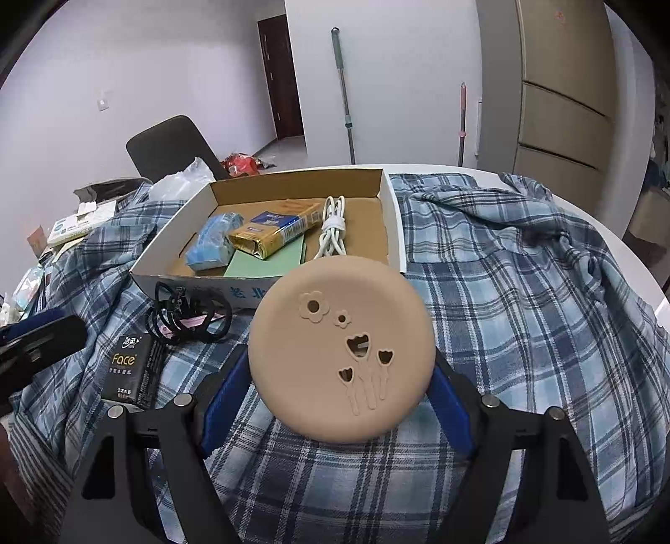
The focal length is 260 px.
Under 500 cm from the camera, the surface at [235, 126]?

Yes.

Which is nearest the camera out of the surface at [206, 280] and the surface at [338, 193]?

The surface at [206, 280].

How far back from the lens is the surface at [256, 77]?

267.2 cm.

How far apart, point to point, are the surface at [206, 280] and the surface at [338, 193]?

19.8 cm.

